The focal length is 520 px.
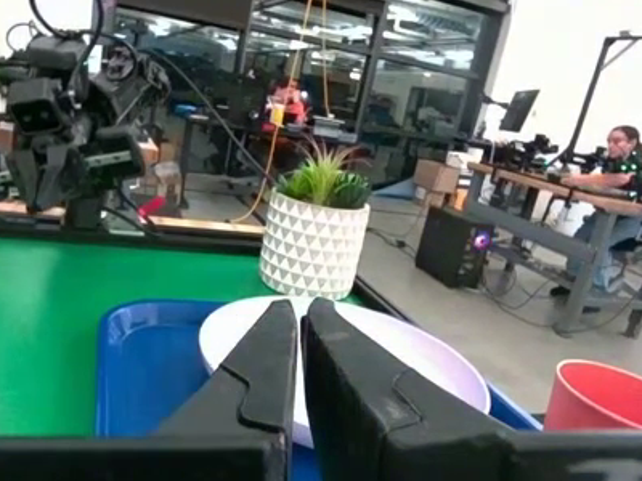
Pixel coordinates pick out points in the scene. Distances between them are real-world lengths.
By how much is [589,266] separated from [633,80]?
2245 millimetres

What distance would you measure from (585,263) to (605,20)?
2668 mm

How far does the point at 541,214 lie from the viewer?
390.6 centimetres

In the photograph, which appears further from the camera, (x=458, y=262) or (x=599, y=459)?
(x=458, y=262)

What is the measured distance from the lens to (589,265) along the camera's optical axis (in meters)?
3.104

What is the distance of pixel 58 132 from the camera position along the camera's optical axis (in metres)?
0.523

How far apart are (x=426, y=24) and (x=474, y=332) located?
3.242 metres

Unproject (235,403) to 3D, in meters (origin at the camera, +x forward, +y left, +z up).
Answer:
(0.063, 0.011, -0.020)

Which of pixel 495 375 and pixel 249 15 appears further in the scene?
pixel 249 15

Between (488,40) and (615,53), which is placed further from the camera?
(488,40)

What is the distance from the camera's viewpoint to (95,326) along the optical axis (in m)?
0.479

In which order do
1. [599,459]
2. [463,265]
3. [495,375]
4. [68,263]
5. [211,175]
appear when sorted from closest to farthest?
[599,459], [68,263], [495,375], [463,265], [211,175]

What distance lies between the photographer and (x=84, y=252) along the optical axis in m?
0.647

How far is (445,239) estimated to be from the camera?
364.8cm

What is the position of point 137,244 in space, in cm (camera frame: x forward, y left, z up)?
(71.4, 26.1, -0.6)

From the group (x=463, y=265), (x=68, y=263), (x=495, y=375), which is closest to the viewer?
(x=68, y=263)

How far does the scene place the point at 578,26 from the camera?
187.66 inches

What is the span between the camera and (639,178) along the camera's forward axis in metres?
3.189

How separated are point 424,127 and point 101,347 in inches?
200.36

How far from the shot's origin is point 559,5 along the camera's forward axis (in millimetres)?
4841

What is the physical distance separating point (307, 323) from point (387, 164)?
5.203 meters

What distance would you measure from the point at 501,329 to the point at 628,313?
106.0 centimetres

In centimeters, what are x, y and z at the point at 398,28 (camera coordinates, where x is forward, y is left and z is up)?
(489.4, -70.0, 195.9)
